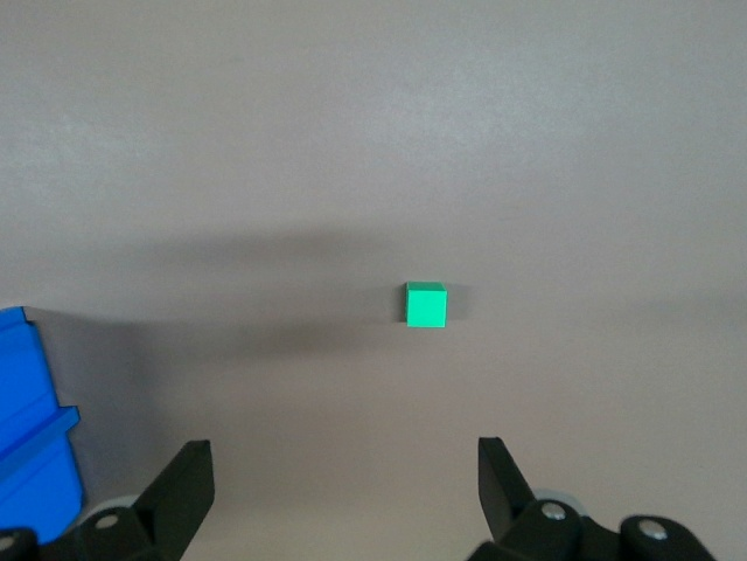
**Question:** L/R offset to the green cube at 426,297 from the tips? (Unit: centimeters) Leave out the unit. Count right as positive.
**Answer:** 5.9

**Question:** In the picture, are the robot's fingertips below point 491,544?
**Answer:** no

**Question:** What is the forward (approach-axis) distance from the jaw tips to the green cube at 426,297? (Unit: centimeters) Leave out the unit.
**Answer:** 25.2

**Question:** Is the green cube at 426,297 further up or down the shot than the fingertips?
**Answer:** up

